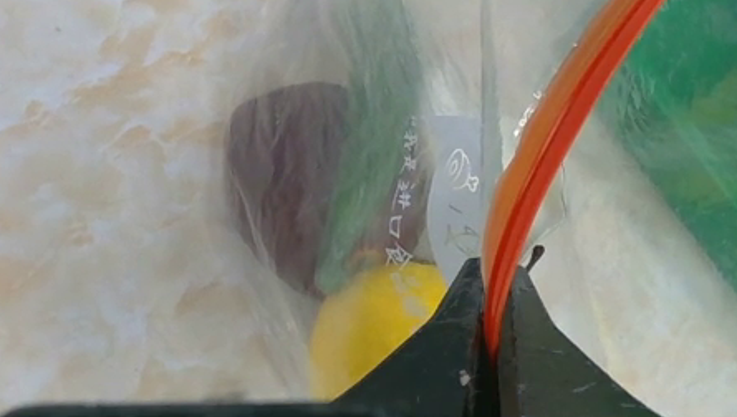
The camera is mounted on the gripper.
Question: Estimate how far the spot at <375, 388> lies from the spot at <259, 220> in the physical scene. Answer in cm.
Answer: 23.4 cm

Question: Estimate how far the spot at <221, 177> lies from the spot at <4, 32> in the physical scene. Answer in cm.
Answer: 9.7 cm

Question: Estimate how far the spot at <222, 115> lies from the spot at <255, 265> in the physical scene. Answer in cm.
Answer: 6.6 cm

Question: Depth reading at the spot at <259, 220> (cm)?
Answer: 31.5 cm

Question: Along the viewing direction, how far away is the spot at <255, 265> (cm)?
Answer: 31.7 cm

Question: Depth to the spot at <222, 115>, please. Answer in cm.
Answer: 32.2 cm

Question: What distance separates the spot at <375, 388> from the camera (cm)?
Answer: 8.6 cm

